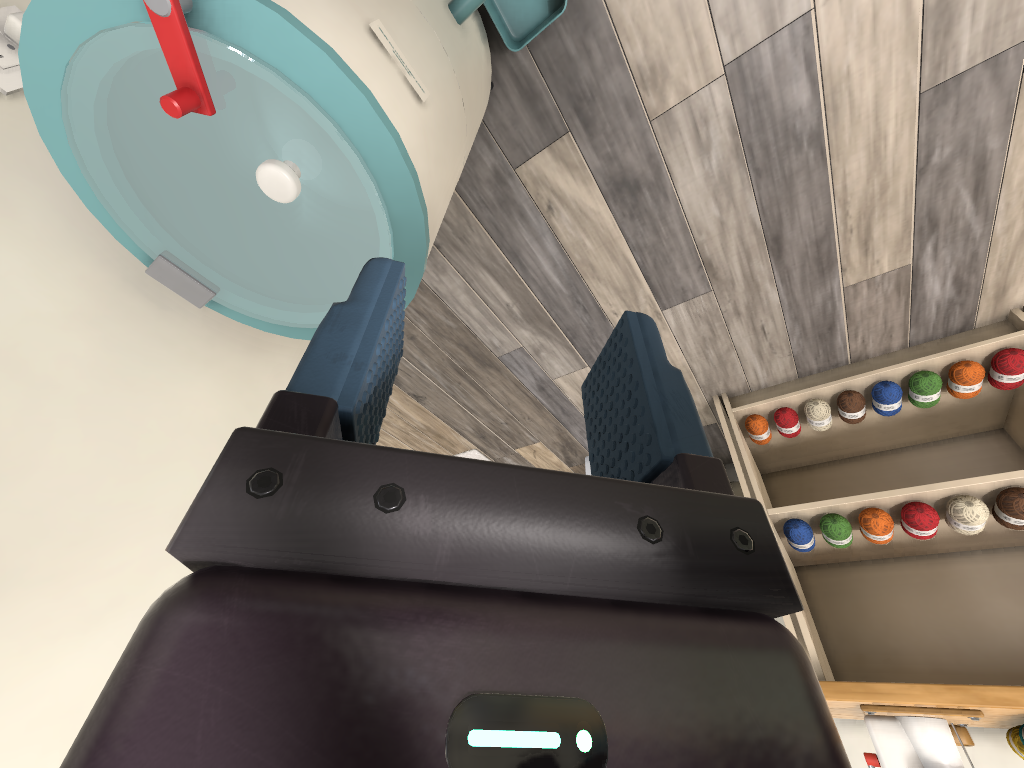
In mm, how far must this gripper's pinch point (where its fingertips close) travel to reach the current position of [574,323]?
1156

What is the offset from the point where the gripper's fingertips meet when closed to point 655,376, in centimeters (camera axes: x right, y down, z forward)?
(3.9, 1.5, -2.7)

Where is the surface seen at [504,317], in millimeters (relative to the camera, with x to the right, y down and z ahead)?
(-24, -210, 1260)

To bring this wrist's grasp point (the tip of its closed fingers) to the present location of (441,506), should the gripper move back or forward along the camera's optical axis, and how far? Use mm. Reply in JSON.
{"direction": "back", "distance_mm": 68}

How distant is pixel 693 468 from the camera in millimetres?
85

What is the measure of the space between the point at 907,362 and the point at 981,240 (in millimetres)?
349

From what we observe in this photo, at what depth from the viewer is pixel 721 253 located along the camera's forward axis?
104.0 cm

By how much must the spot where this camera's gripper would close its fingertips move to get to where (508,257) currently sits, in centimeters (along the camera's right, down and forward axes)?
(-0.8, -33.1, 96.7)

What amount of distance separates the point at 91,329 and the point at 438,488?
606 millimetres

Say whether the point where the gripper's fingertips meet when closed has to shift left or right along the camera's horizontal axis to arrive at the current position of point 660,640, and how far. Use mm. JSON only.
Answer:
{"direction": "right", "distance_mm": 23}

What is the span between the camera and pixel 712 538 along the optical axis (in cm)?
6.9

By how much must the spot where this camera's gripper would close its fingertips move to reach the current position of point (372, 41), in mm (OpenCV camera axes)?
(-123, -289, 226)

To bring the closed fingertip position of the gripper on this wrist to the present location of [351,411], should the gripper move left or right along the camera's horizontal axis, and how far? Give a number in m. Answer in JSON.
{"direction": "left", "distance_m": 0.029}

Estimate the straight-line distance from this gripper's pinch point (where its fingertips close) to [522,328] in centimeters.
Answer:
117.0

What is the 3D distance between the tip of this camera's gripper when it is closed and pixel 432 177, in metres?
0.35

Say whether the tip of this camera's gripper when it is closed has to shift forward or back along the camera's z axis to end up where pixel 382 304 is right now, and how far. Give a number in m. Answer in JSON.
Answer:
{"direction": "back", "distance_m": 0.033}

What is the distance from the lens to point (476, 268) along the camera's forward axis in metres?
1.13

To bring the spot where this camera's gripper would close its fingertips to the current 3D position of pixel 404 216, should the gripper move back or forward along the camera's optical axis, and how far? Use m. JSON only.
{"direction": "forward", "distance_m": 0.251}

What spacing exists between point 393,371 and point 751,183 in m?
1.08

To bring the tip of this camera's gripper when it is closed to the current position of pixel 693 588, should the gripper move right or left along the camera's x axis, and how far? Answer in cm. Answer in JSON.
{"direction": "right", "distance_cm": 3.1}
